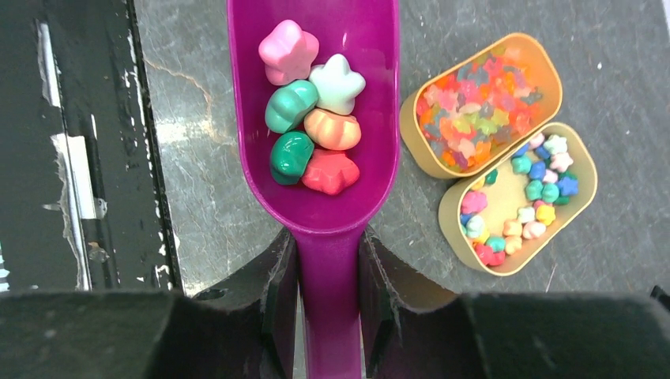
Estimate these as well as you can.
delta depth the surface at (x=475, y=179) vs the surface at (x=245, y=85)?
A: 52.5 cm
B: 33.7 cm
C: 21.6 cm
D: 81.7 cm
C
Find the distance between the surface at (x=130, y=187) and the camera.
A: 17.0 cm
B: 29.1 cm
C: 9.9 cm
B
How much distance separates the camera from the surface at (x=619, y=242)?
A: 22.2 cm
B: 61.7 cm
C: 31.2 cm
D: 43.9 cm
D
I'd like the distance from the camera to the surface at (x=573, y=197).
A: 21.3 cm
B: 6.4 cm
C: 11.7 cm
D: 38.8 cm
D
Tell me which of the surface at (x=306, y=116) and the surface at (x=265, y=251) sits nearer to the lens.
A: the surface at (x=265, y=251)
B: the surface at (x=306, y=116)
A
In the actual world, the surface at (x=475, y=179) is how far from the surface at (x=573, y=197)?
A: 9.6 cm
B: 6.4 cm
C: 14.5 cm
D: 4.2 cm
C
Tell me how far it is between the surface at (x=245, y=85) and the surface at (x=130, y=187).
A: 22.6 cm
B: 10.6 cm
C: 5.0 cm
A
